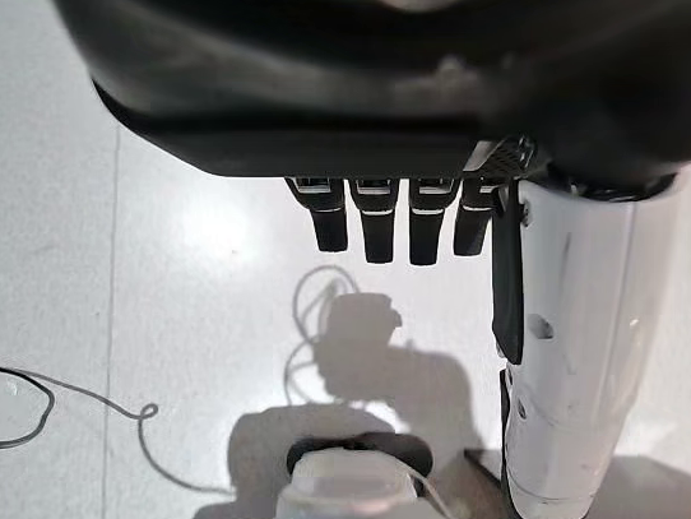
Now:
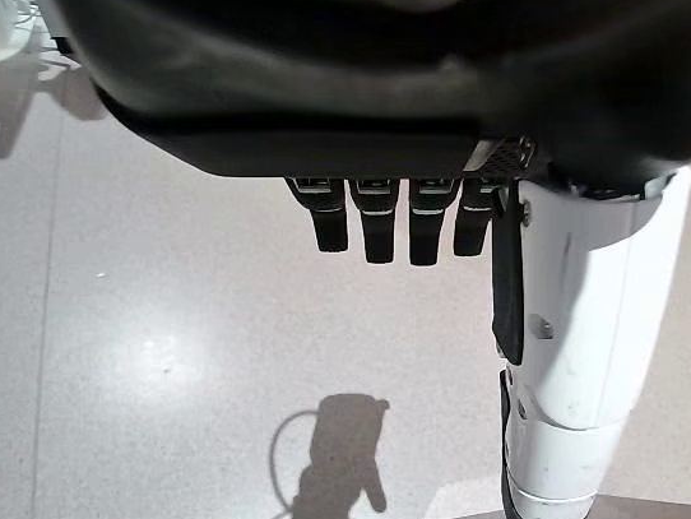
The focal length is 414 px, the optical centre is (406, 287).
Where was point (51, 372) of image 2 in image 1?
[123, 234]
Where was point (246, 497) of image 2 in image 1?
[301, 388]
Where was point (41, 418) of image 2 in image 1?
[115, 278]
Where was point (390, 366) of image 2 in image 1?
[457, 287]
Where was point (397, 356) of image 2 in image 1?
[466, 277]
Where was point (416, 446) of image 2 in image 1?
[471, 373]
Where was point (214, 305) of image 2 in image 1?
[284, 189]
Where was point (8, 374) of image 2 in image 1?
[83, 228]
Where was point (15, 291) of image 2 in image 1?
[87, 141]
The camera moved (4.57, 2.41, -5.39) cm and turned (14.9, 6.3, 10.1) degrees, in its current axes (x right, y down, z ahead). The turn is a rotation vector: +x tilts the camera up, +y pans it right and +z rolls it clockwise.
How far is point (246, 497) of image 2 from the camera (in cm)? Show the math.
Same point in image 1: (301, 388)
Lens distortion: small
With the camera's turn undone = (301, 388) rotated by (-14.9, -6.3, -10.1) degrees = (269, 543)
Shift in y = 543 - 497 = 46 px
Pixels from centre = 543 - 287 = 256 px
Depth = (focal length × move down - pixels from centre × move ahead) / shift = (414 × 2.41 - 256 × (-5.39)) / 46 = (997.74 - (-1379.84)) / 46 = 2377.58 / 46 = 51.7 cm
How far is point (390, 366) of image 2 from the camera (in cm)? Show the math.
Same point in image 1: (457, 287)
Lens distortion: small
With the camera's turn undone = (457, 287) rotated by (-14.9, -6.3, -10.1) degrees = (421, 391)
Shift in x = 421 - 390 = 31 px
Pixels from centre = 421 - 406 = 15 px
Depth = (focal length × move right - pixels from centre × move ahead) / shift = (414 × 4.57 - 15 × (-5.39)) / 31 = (1891.98 - (-80.85)) / 31 = 1972.83 / 31 = 63.6 cm
